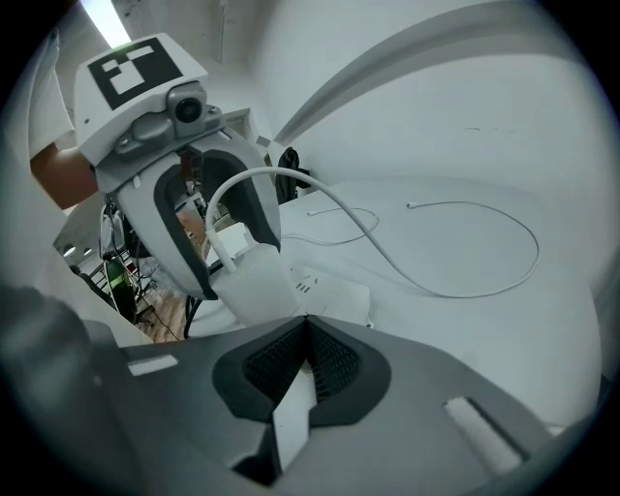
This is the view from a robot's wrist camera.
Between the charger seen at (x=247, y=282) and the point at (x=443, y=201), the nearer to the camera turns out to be the charger seen at (x=247, y=282).
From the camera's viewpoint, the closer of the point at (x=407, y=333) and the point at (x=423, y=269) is the point at (x=407, y=333).
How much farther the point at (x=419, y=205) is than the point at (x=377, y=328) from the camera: 194 millimetres.
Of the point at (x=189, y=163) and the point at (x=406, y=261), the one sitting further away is the point at (x=406, y=261).
